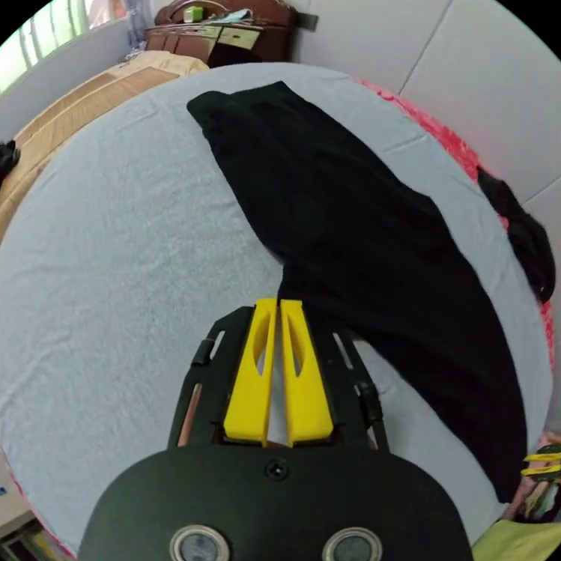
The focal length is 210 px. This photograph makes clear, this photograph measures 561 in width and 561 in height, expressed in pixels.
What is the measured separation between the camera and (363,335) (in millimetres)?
198

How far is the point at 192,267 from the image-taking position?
0.667 feet

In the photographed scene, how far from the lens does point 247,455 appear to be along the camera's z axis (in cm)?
4.3

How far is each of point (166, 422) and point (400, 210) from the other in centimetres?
36.3

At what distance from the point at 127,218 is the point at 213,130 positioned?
174 mm

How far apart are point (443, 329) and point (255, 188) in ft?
0.918

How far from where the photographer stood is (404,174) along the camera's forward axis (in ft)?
1.042

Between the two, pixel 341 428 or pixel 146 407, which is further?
pixel 146 407

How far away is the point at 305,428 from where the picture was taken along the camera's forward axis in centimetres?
5.7

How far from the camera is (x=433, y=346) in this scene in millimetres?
191

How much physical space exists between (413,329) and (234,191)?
258 millimetres

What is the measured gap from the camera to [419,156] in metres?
0.359

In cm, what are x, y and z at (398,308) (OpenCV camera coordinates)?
(13.0, 2.8, 20.8)

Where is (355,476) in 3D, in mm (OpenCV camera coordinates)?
(20, 50, 37)

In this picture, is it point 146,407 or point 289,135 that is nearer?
point 146,407

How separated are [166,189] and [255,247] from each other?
0.143 m

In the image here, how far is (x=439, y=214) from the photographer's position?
0.251m

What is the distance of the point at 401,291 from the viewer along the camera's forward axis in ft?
0.700

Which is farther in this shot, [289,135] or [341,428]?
[289,135]

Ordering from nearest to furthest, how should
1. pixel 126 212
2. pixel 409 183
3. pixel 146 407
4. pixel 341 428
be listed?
1. pixel 341 428
2. pixel 146 407
3. pixel 126 212
4. pixel 409 183

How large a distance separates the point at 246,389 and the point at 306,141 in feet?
1.010

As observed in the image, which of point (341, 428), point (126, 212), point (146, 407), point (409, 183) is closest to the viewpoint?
point (341, 428)

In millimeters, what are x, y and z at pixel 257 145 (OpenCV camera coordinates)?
(-30, -179, 249)
